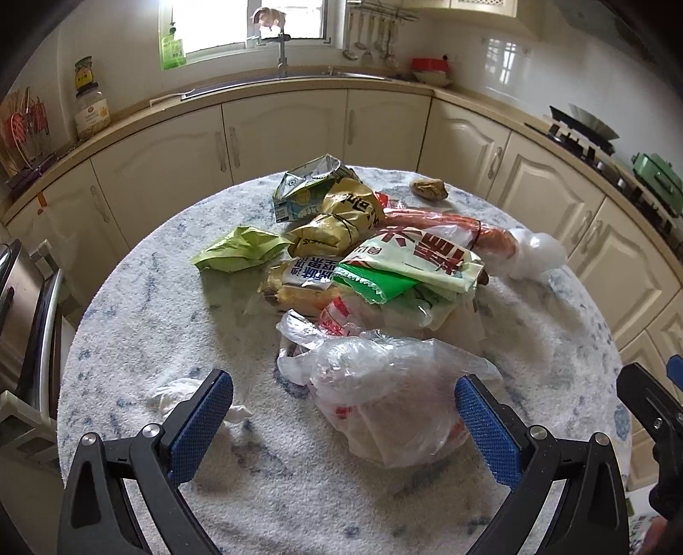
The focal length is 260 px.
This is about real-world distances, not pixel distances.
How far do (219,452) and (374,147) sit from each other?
3.573ft

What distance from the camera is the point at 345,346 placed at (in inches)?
4.63

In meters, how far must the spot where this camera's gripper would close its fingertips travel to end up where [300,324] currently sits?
0.037

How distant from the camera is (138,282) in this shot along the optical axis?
0.658ft

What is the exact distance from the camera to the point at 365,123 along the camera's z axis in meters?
0.840

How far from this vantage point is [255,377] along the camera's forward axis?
15.9 centimetres

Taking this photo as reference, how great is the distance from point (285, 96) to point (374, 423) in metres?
0.869

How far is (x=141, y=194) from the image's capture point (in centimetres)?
59.9

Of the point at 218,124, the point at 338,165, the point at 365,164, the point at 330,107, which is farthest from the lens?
the point at 365,164

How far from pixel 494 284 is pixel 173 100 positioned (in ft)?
3.347

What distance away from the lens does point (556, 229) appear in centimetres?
69.2

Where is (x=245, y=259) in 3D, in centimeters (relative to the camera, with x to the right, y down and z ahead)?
(-7.1, -2.8, 18.4)

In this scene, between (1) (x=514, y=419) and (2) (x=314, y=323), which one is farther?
(2) (x=314, y=323)

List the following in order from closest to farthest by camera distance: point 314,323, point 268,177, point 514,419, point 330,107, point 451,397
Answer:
point 514,419
point 451,397
point 314,323
point 268,177
point 330,107

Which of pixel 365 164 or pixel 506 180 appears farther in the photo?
pixel 365 164

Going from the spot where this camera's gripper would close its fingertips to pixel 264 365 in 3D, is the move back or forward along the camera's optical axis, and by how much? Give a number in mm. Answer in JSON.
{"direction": "forward", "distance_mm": 34}

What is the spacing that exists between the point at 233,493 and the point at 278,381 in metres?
0.077

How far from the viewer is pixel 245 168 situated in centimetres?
75.2

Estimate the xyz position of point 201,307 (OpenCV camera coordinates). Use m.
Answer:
(-0.111, 0.007, 0.189)

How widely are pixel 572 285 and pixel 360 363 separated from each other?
0.296 meters

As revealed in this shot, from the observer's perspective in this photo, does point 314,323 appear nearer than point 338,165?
Yes

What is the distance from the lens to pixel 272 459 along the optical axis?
0.128 metres

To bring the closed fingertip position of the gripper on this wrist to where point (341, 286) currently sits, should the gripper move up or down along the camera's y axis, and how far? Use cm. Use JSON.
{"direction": "up", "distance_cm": 4.1}

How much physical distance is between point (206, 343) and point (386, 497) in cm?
15.3

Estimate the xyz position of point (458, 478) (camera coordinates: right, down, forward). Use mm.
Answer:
(68, 107, 123)

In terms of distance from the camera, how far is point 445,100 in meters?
0.828

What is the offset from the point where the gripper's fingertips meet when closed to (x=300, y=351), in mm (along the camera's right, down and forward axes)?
(-24, -4, 21)
